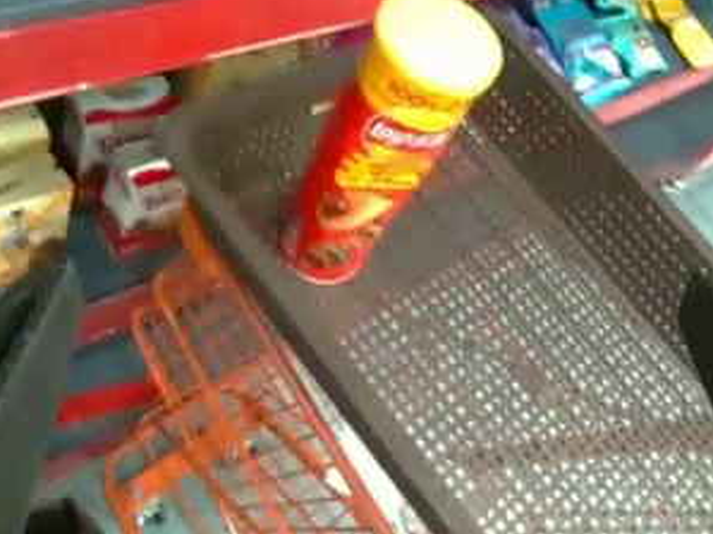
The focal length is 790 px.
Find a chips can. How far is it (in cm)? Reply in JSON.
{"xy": [434, 56], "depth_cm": 39.6}
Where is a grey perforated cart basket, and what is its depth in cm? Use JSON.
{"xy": [491, 353], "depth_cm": 59.7}
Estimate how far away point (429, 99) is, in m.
0.40
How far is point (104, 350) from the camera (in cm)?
119.3
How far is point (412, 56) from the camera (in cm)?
39.3
